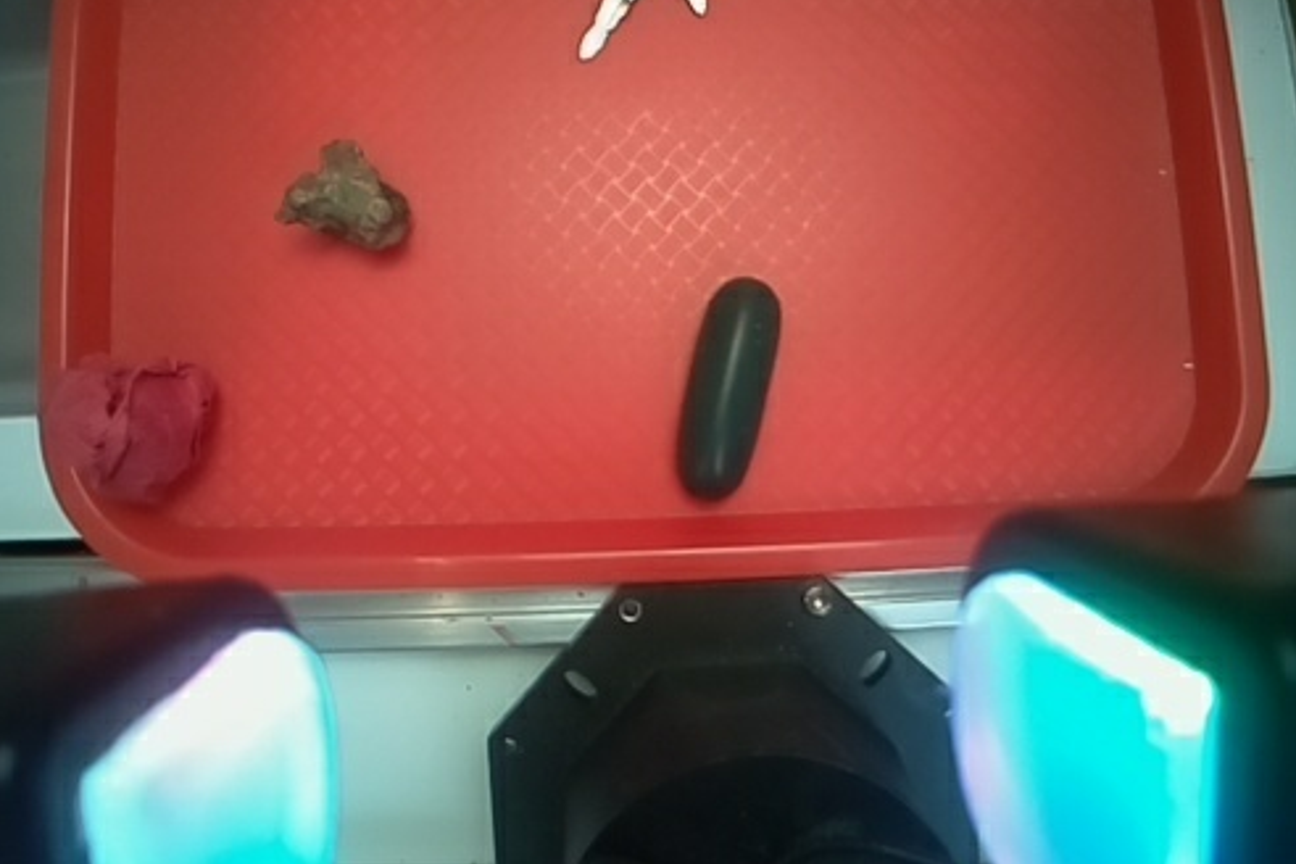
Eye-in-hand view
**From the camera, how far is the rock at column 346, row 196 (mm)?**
Roughly 268 millimeters from the viewpoint.

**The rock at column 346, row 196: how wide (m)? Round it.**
It's about 0.04 meters across.

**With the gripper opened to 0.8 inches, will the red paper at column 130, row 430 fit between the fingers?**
no

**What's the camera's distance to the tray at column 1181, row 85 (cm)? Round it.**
It's about 30 centimeters away.

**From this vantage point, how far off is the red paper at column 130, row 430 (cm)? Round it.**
The depth is 25 centimeters.

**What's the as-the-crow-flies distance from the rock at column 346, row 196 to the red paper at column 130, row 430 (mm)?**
approx 95 millimeters

